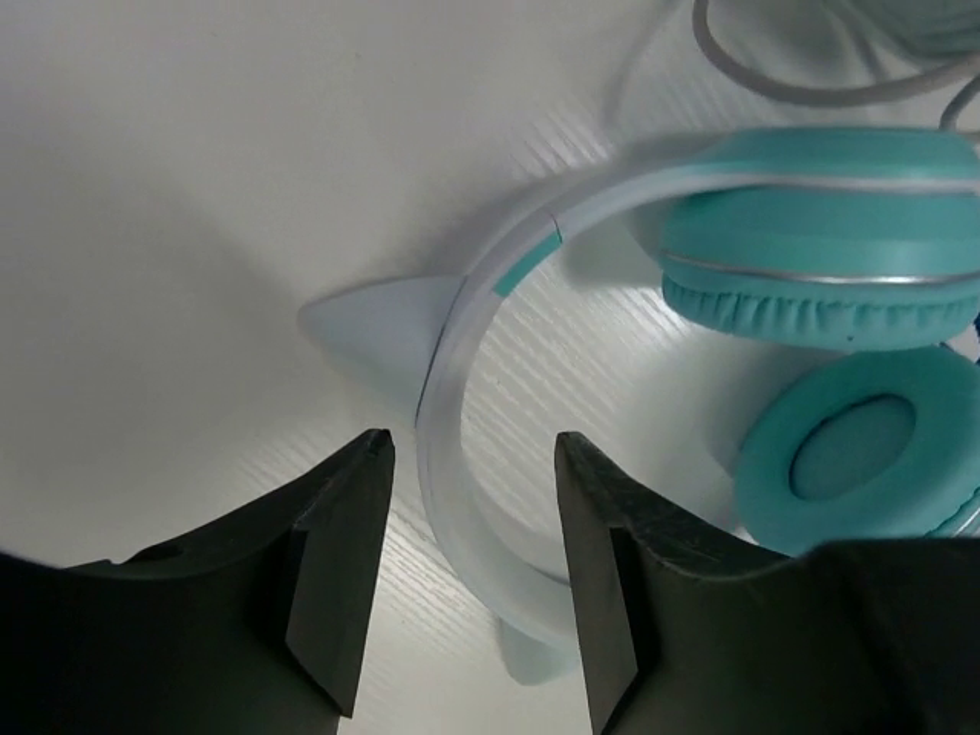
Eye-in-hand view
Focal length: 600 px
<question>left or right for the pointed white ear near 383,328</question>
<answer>left</answer>
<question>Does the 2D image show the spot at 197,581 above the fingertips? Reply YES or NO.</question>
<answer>NO</answer>
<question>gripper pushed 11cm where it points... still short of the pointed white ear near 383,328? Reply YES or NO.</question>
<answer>NO</answer>
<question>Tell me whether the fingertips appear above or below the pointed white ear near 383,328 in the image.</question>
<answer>below</answer>
